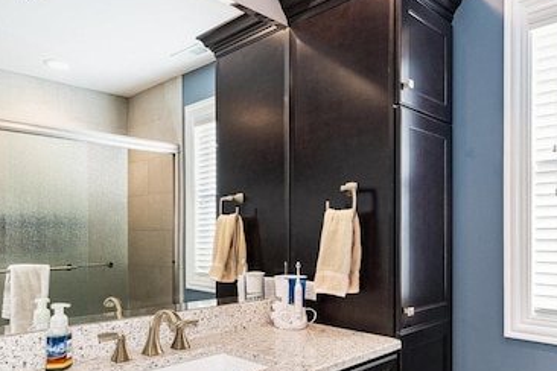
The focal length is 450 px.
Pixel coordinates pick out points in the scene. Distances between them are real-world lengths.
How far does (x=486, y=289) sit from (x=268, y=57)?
4.79 feet

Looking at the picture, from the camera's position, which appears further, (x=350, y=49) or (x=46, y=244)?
(x=350, y=49)

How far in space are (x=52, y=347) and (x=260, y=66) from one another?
4.85 feet

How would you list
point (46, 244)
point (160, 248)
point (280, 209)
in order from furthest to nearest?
point (280, 209), point (160, 248), point (46, 244)

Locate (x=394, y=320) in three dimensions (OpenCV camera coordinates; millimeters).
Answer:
(463, 538, 1749)

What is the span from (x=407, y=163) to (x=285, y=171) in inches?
23.1

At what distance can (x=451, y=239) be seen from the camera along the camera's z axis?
2090mm

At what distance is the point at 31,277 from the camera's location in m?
1.43

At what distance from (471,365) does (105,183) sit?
1.75 meters

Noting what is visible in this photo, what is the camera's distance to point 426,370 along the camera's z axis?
1.89 m

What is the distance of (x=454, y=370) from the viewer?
2037 millimetres

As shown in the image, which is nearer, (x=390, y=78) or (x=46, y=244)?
(x=46, y=244)

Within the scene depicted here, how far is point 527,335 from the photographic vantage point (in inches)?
72.0

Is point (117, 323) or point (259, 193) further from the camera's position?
point (259, 193)

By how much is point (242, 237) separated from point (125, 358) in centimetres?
78

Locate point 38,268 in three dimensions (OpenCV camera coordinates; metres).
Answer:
(-0.77, 0.27, 1.45)

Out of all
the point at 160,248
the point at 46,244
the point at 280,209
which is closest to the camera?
the point at 46,244

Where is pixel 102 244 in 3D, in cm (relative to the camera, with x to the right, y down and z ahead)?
(-63, 22, 162)

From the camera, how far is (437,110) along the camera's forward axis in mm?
2039

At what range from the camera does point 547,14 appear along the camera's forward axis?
192cm

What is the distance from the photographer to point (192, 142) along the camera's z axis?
1.95 metres

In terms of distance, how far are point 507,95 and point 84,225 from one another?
178 cm

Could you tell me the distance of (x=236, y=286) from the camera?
2012 mm
